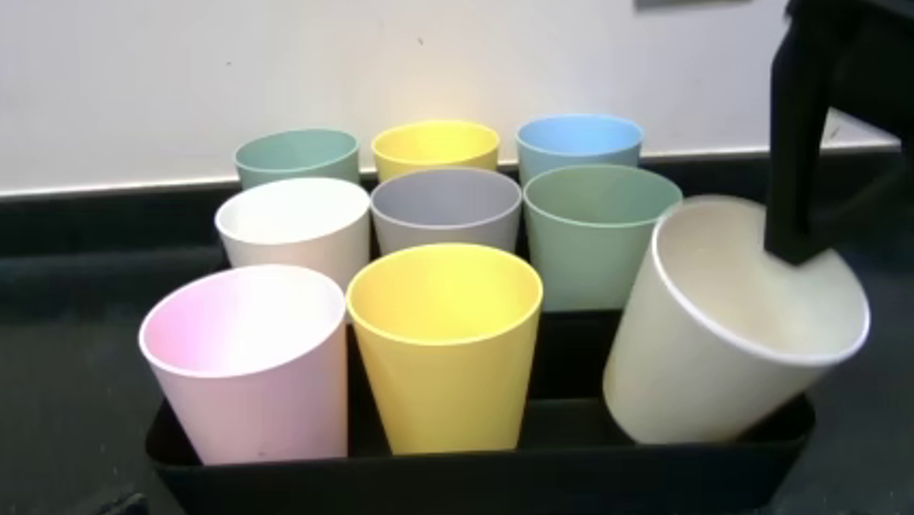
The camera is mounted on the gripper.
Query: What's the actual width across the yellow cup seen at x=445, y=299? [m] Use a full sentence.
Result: A gripper closing on the yellow cup seen at x=445, y=299 needs an opening of about 0.065 meters.
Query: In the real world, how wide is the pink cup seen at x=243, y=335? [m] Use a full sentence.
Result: The physical width of the pink cup seen at x=243, y=335 comes out to 0.068 meters.
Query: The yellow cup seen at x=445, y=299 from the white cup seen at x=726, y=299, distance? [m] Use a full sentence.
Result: The 3D distance between the yellow cup seen at x=445, y=299 and the white cup seen at x=726, y=299 comes to 0.117 meters.
